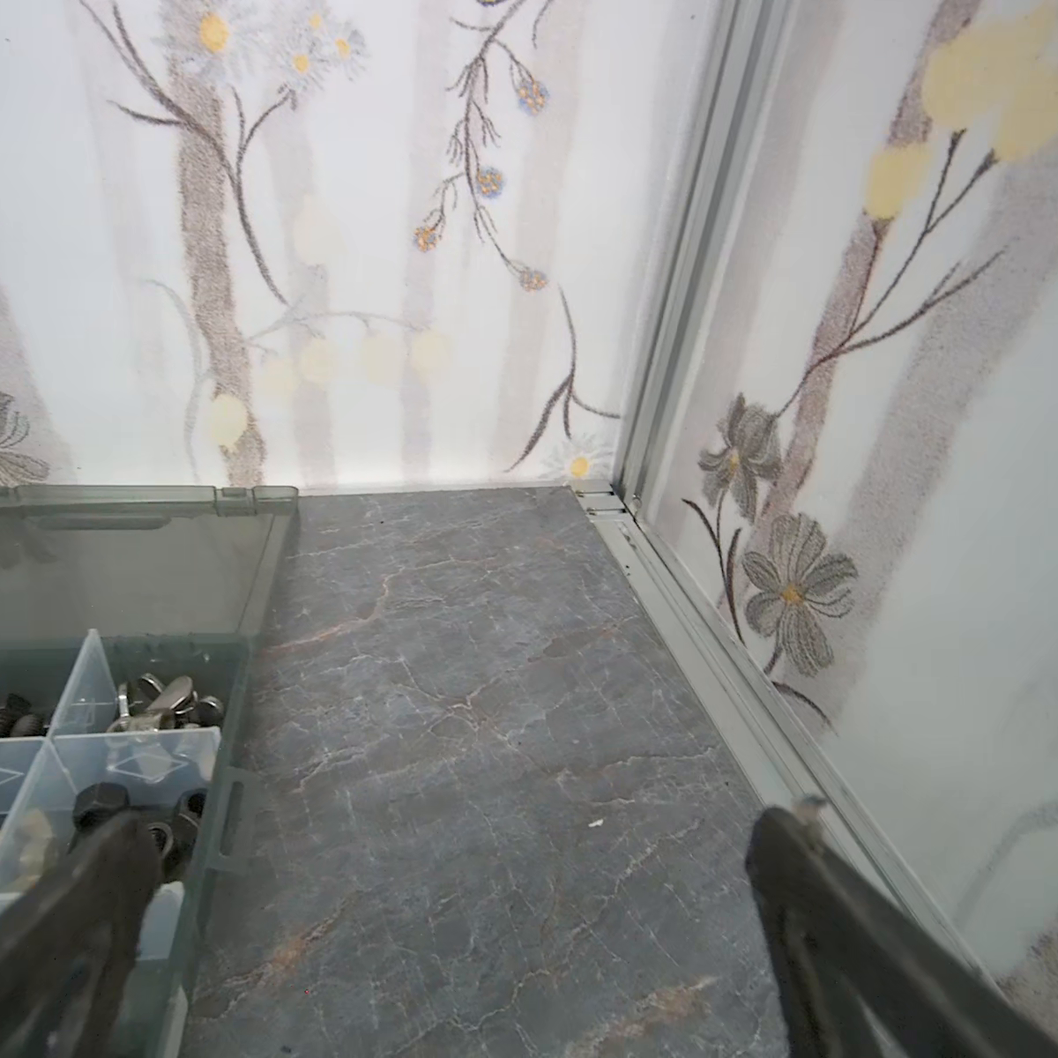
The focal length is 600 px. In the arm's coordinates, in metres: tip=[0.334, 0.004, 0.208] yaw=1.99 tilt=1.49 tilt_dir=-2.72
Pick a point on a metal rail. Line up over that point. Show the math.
Metal rail: pixel (721, 697)
Going straight down, the gripper lands: below the image
Offset right in the image ≈ 0.196 m
Offset up in the image ≈ 0.223 m
Image right, in the arm's axes = (cos(yaw), sin(yaw)) = (cos(1.99), sin(1.99)) = (-0.407, 0.913)
Image up, in the arm's axes = (-sin(yaw), cos(yaw)) = (-0.913, -0.407)
Move = offset right × image right + offset up × image up = 0.196 × (-0.407, 0.913) + 0.223 × (-0.913, -0.407) = (-0.283, 0.088) m
Goal = tip + move = (0.334, 0.004) + (-0.283, 0.088) = (0.051, 0.092) m
Distance to move = √((-0.283)² + 0.088²) = 0.296 m
Lined up before moving (within 0.02 m)? 0.296 ≥ 0.02, so no
